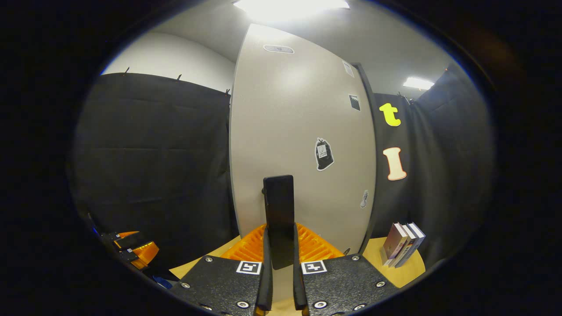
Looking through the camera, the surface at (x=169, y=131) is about 68 centimeters away.
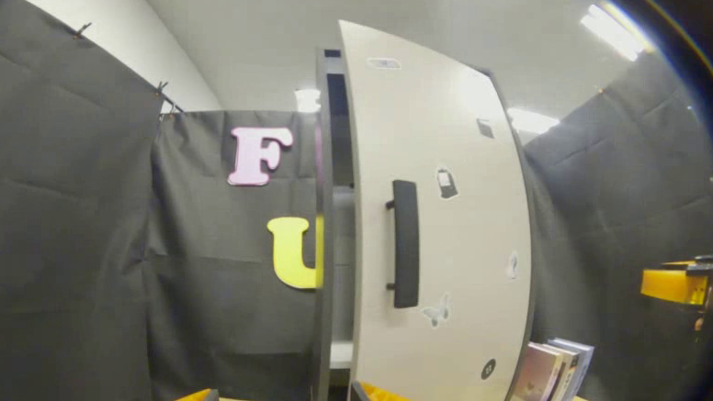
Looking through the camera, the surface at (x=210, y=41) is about 224 centimeters away.
